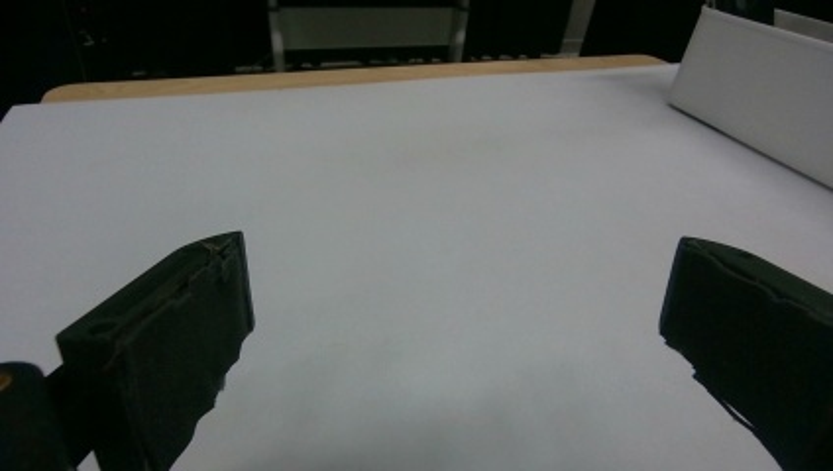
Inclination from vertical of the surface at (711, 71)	4°
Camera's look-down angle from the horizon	40°
